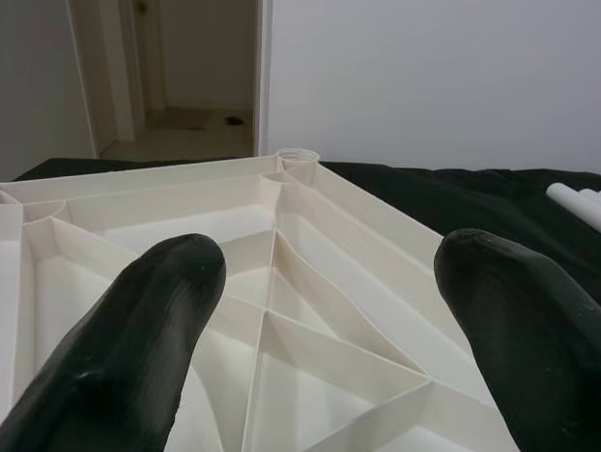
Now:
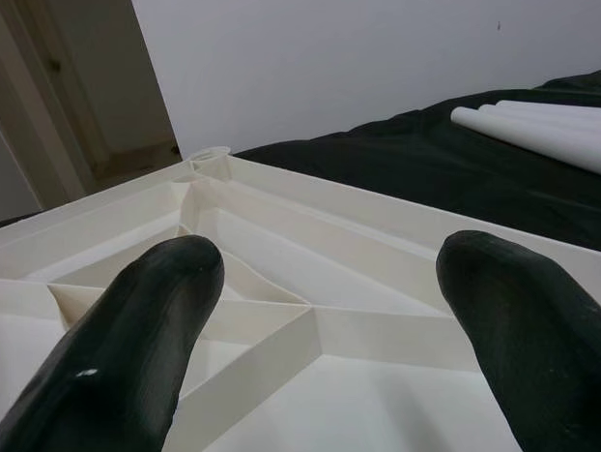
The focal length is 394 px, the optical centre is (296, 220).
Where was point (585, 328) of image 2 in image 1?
on the gripper
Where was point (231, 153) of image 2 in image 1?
[319, 161]
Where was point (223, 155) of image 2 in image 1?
[312, 161]
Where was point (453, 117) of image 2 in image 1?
[549, 192]
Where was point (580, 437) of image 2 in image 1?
on the gripper
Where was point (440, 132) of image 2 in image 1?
[533, 203]
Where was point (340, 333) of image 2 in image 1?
[452, 416]
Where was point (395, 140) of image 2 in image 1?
[484, 197]
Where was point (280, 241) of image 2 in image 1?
[370, 277]
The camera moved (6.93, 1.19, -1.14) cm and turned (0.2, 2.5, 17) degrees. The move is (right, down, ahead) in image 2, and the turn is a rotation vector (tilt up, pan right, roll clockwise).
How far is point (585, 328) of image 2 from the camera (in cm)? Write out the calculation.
Match in image 1: it moves with the camera, so can't triangulate
Estimated depth ≈ 6.0 cm
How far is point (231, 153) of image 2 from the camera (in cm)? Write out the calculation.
Match in image 1: (319, 161)
Lens distortion: small
With the camera's turn undone = (319, 161) rotated by (-0.2, -2.5, -17) degrees = (284, 161)
Parallax in x = 284 − 231 = 53 px
Pixels from centre = 284 − 296 = -12 px
Depth = (focal length × move right − pixels from centre × move ahead) / parallax = (394 × 6.93 − (-12) × (-1.14)) / 53 = (2730.42 − 13.68) / 53 = 2716.74 / 53 = 51.3 cm
